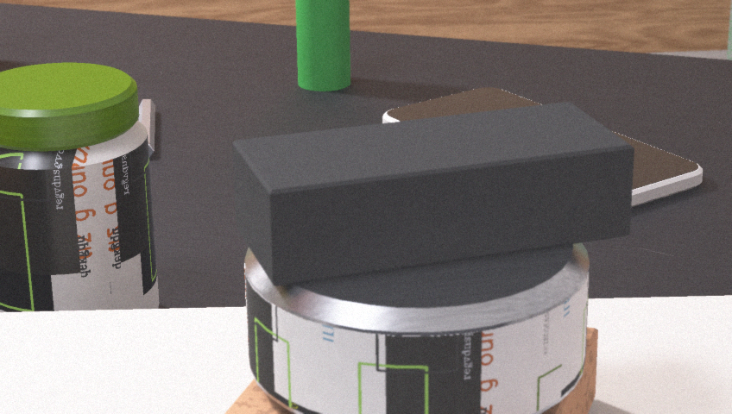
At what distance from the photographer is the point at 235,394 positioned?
17.31 inches

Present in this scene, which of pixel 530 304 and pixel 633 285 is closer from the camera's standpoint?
pixel 530 304

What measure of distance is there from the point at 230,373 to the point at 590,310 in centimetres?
11.3

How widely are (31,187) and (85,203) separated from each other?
0.02m

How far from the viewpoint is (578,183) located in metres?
0.38

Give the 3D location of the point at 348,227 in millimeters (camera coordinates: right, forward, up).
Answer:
(-4, 369, -5)

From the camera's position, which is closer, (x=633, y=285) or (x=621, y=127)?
(x=633, y=285)

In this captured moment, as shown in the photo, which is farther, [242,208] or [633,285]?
[633,285]

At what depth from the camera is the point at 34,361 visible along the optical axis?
1.506 feet

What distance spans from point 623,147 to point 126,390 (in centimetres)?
15.5

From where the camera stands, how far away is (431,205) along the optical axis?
37.4 centimetres

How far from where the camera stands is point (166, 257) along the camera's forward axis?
2.167 feet

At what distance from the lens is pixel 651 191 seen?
70.8 centimetres

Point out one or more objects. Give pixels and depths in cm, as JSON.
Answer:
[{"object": "can", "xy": [424, 335], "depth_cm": 35.6}, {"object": "jar", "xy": [74, 191], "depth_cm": 55.1}]

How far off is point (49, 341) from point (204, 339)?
0.150 feet

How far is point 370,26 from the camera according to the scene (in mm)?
3284

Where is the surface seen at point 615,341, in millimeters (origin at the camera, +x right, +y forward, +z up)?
(73, 467, -39)

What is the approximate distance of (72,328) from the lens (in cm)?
47.9
